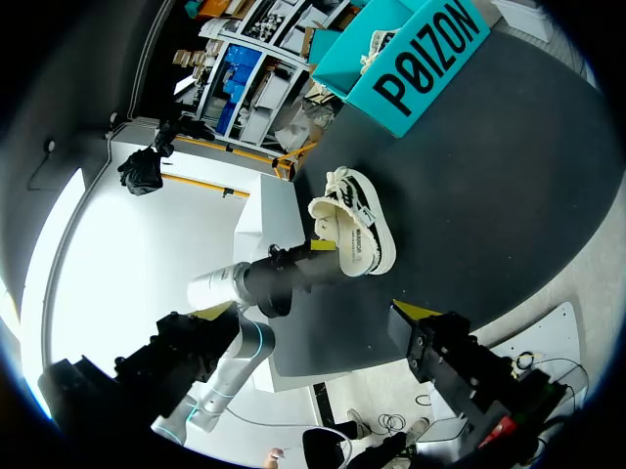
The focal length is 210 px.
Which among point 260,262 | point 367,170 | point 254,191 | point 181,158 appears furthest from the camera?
point 181,158

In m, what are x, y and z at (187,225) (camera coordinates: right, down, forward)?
(-1.188, -0.070, 1.664)

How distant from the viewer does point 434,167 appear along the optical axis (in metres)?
0.300

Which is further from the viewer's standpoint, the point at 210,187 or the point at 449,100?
the point at 210,187

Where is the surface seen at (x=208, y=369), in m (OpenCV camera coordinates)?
(-0.047, 0.062, 0.068)

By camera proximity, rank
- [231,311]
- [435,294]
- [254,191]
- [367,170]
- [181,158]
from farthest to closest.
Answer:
[181,158]
[254,191]
[367,170]
[435,294]
[231,311]

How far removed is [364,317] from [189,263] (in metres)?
1.635

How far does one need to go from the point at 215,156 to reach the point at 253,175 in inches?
20.90

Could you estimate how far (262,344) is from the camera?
40.1 centimetres

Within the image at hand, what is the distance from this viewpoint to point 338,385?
131.4 centimetres

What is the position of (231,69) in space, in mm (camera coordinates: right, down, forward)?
(-936, -1836, 1631)

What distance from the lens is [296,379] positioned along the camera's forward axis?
1053mm

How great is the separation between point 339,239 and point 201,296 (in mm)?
331

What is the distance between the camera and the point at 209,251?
1.673 meters

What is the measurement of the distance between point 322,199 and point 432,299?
250mm

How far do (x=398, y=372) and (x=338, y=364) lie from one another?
0.881 metres

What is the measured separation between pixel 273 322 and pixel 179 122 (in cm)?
204.7

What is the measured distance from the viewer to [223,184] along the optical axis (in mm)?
2077

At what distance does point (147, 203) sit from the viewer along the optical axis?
59.19 inches

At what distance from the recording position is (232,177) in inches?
84.98

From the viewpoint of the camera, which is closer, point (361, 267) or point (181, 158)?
point (361, 267)

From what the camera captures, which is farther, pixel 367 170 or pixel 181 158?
pixel 181 158

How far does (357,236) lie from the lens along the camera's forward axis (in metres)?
0.349
